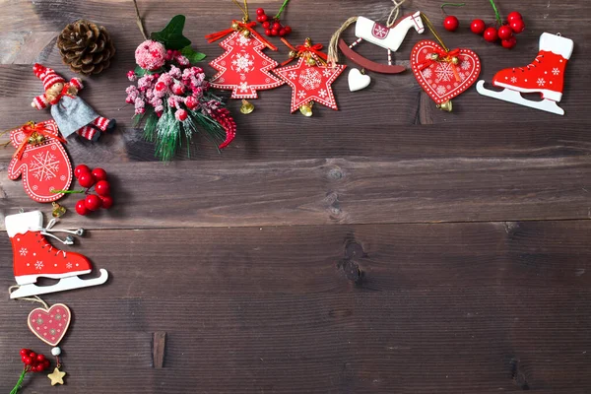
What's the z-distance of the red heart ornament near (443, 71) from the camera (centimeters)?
69.0 centimeters
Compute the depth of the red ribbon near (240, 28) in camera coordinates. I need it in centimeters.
69.6 centimeters
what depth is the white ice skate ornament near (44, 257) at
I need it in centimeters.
66.7 centimeters
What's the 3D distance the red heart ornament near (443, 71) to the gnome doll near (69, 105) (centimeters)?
34.9 centimeters
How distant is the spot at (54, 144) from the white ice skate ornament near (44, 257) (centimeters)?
10.5 centimeters
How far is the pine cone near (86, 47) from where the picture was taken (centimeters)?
66.8 centimeters
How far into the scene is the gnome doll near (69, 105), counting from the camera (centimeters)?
67.7 centimeters
